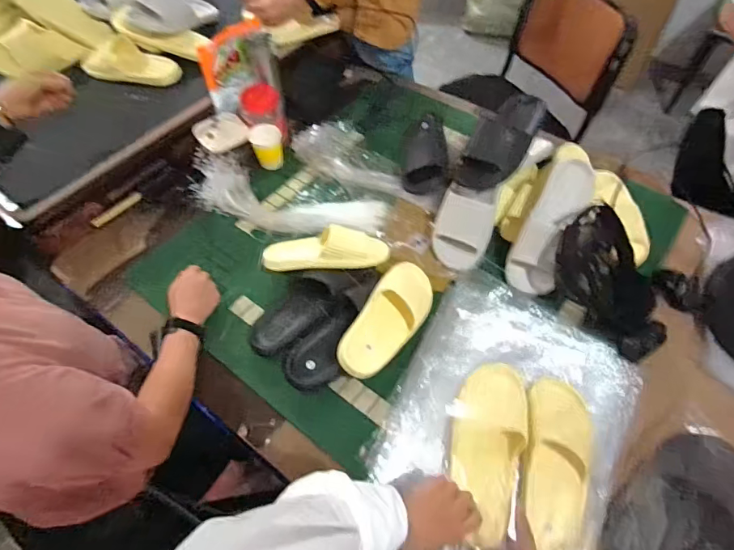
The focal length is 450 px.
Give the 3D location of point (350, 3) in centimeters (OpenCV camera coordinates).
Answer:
(-4.0, -67.1, 111.8)

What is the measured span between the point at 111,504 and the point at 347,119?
92.2cm

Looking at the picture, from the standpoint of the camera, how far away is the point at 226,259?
0.90 metres

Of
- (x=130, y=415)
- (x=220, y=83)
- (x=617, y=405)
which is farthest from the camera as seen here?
(x=220, y=83)

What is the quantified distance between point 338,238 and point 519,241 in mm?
337

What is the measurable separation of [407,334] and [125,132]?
862mm

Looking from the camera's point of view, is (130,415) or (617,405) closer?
(130,415)

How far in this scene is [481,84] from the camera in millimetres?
1500

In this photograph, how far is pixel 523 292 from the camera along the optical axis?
0.81 m

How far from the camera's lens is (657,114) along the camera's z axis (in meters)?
1.90

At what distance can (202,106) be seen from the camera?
1.06m

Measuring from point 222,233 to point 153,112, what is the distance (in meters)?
0.42

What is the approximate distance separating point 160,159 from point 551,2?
120.7 cm

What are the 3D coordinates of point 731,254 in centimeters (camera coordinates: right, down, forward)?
(68.5, -3.8, 81.1)

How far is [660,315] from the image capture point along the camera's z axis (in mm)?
752

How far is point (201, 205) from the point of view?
97.9cm

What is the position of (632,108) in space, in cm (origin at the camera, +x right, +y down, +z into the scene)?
(119.4, -74.6, 196.5)

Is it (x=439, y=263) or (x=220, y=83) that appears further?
(x=220, y=83)

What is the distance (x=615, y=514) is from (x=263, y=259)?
0.69 m

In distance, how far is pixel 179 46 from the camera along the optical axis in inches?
43.28

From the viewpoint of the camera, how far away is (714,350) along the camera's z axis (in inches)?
28.86

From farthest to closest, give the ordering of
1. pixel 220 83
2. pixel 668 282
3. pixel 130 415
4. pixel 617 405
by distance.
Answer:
pixel 220 83 → pixel 668 282 → pixel 617 405 → pixel 130 415

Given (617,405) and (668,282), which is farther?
(668,282)
